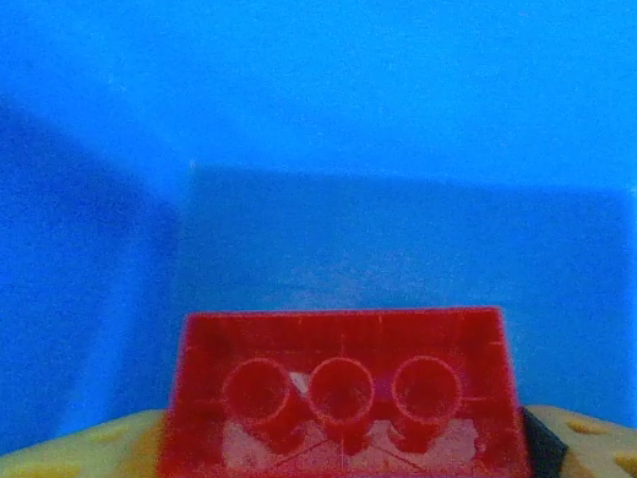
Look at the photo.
[request] distance camera the red brick at pixel (342, 398)
Round it.
[reply] 9 centimeters
[request] How far away from the viewer does pixel (211, 196) sit? Round it.
[reply] 14 centimeters
[request] Work out how far pixel (542, 65) is from the camera's viewpoint. Round it.
[reply] 9 centimeters
